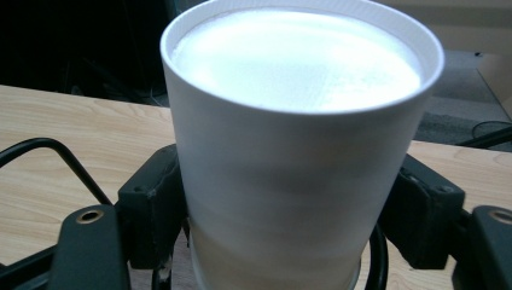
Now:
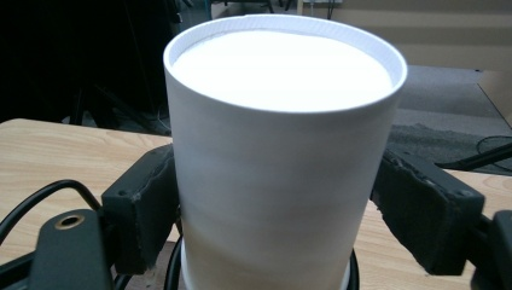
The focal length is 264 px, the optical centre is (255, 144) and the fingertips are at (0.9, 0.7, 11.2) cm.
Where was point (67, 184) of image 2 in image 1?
[44, 143]
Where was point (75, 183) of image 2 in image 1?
[55, 142]
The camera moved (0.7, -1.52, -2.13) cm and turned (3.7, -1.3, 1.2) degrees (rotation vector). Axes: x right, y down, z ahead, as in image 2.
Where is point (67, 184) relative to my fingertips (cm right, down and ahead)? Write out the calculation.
In image 1: (44, 143)
Lens distortion: small
Corrected for the turn = (44, 143) rotated by (-3.7, 1.3, -1.2) degrees = (53, 164)
Shift in y = 164 - 184 = -20 px
Pixels from centre = 164 - 144 = 20 px
Depth = (focal length * move down - pixels from centre * move ahead) / shift = (264 * (-1.52) - 20 * (-2.13)) / (-20) = (-401.28 - (-42.6)) / (-20) = -358.68 / (-20) = 17.9 cm
Right of the camera: about -12.9 cm
Down from the camera: about 2.7 cm
Offset = (right, down, depth) - fingertips = (-12.9, 2.7, 17.9) - (0.9, 0.7, 11.2) = (-13.8, 2.0, 6.7) cm
Would the fingertips close on that exact spot? no
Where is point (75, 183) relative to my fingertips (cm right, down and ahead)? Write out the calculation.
In image 1: (55, 142)
Lens distortion: small
Corrected for the turn = (55, 142) rotated by (-3.7, 1.3, -1.2) degrees = (64, 163)
Shift in y = 163 - 183 = -20 px
Pixels from centre = 163 - 144 = 19 px
Depth = (focal length * move down - pixels from centre * move ahead) / shift = (264 * (-1.52) - 19 * (-2.13)) / (-20) = (-401.28 - (-40.47)) / (-20) = -360.81 / (-20) = 18.0 cm
Right of the camera = (x - centre x) * depth / focal length = (75 - 255) * 18.0 / 264 = -12.3 cm
Down from the camera = (y - centre y) * depth / focal length = (183 - 144) * 18.0 / 264 = 2.7 cm
Offset = (right, down, depth) - fingertips = (-12.3, 2.7, 18.0) - (0.9, 0.7, 11.2) = (-13.2, 2.0, 6.8) cm
Would the fingertips close on that exact spot? no
